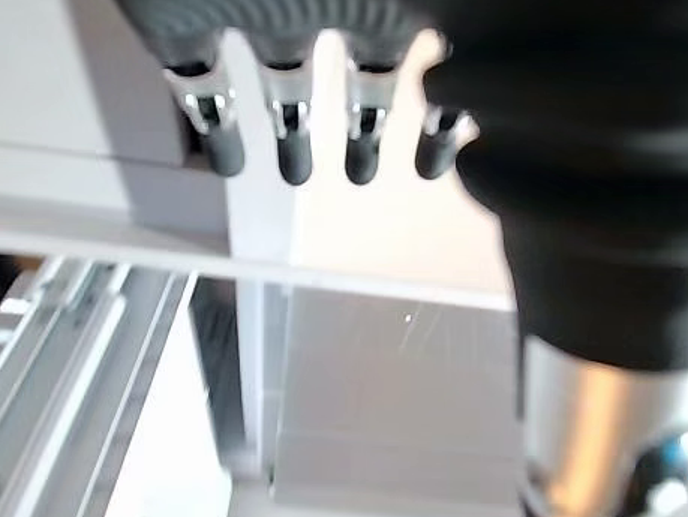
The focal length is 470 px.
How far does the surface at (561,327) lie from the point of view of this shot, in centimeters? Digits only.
6.9
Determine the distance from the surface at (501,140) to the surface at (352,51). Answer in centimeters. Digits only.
7.5
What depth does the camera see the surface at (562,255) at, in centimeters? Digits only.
6.2
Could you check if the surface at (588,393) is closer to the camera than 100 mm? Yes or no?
Yes.
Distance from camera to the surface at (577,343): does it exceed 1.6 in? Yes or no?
Yes.
